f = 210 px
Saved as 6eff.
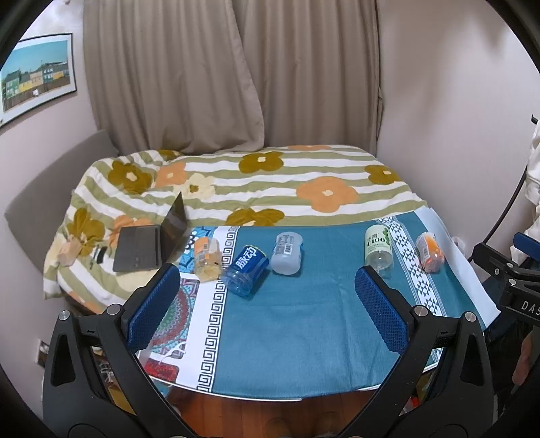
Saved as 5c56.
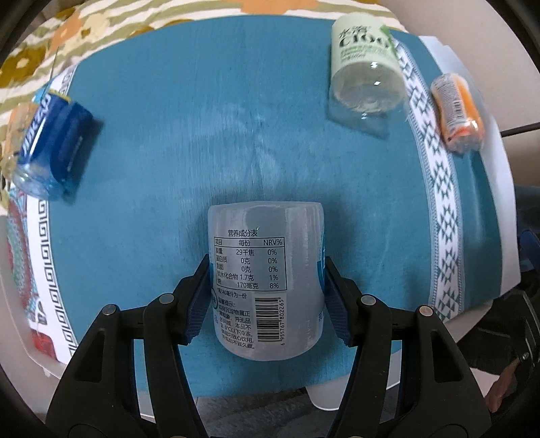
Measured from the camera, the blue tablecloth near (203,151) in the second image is 0.14 m away.
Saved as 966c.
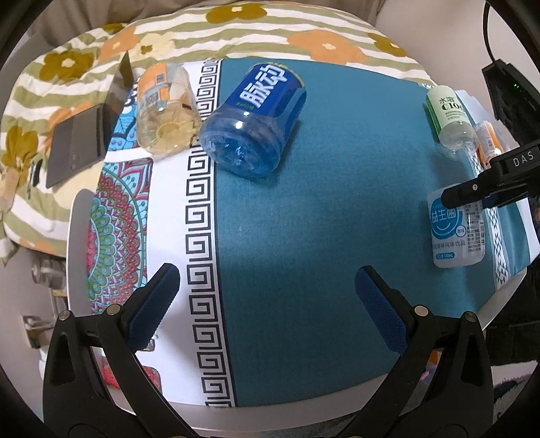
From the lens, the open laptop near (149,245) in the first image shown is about 0.76 m away.
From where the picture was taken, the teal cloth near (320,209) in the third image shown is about 0.18 m away.
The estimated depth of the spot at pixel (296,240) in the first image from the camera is 0.42 m.
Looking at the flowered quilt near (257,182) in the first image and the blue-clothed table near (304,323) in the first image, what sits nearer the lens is the blue-clothed table.
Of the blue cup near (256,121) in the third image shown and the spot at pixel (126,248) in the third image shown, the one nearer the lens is the blue cup near (256,121) in the third image shown.
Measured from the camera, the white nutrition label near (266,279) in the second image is 0.07 m away.
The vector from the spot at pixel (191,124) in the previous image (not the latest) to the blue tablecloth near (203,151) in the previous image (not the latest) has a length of 0.03 m.
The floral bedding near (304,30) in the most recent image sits 0.58 m from the camera.
